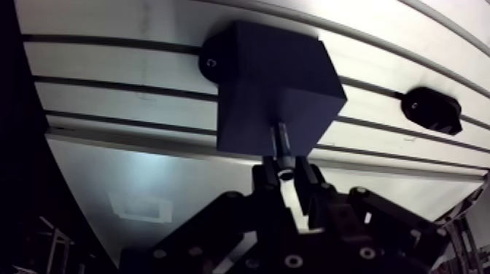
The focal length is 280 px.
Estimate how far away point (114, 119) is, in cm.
28.9
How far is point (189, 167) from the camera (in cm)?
33.2
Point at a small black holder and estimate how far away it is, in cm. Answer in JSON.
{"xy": [432, 109], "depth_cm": 25.5}
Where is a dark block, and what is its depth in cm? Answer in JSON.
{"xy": [270, 72], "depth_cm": 17.0}
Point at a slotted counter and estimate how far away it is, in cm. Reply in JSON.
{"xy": [109, 102], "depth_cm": 26.3}
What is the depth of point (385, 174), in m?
0.37
